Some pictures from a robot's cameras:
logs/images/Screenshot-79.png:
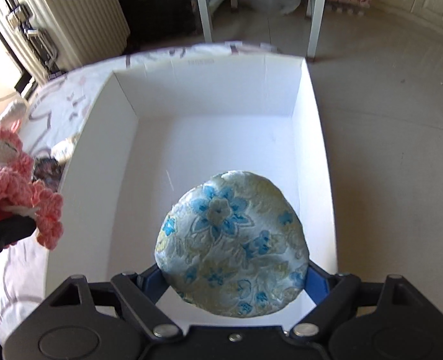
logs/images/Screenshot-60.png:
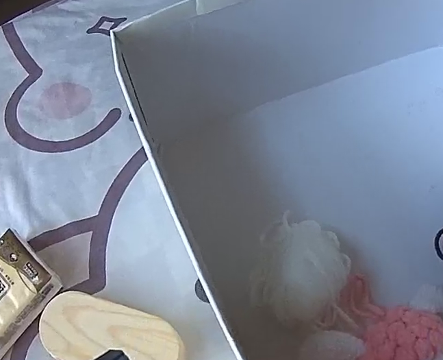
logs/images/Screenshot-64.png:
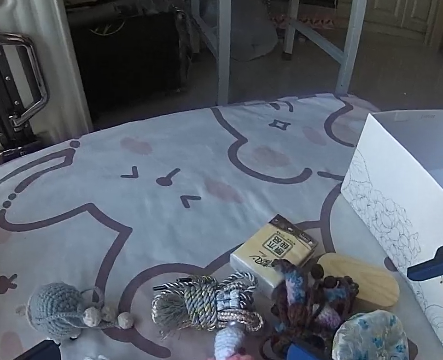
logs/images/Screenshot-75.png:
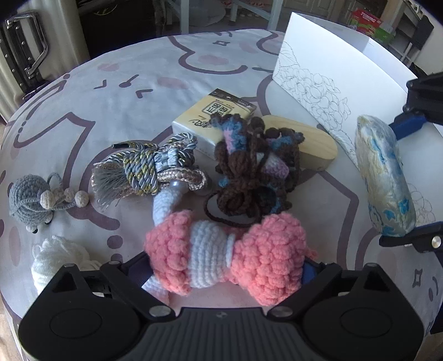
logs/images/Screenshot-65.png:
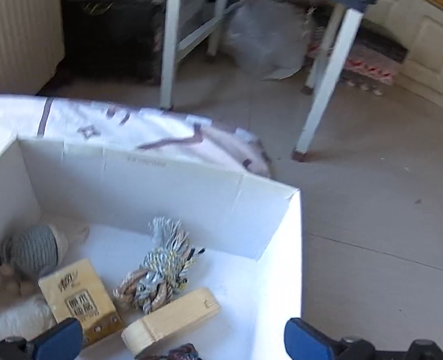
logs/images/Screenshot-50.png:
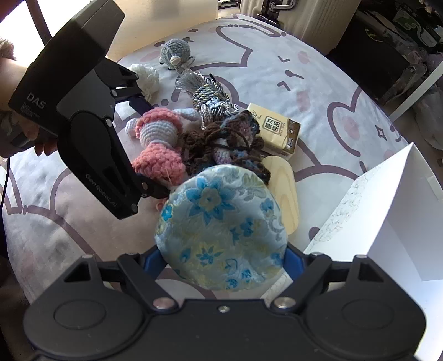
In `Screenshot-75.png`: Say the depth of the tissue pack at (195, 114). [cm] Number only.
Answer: 18.5
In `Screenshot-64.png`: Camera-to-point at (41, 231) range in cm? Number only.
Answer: 35.0
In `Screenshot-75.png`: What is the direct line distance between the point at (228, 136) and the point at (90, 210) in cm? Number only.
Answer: 13.9
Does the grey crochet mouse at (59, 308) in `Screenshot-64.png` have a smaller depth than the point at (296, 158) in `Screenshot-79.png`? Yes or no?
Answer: yes
